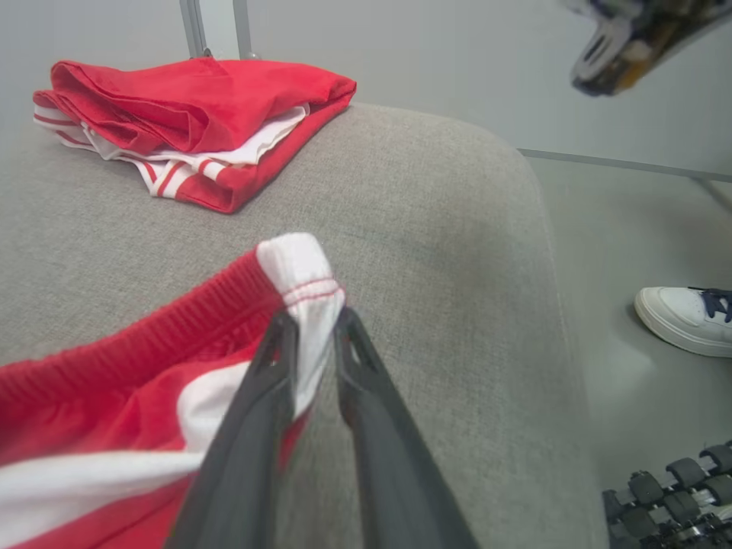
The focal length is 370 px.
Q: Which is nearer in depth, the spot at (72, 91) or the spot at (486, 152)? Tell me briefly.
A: Going with the spot at (72, 91).
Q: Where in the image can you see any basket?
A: I'd need a view that shows the basket, and this one doesn't.
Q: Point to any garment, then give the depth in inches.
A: (62, 396), 4.4 in
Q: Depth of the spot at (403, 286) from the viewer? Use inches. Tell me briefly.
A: 7.5 in or so.
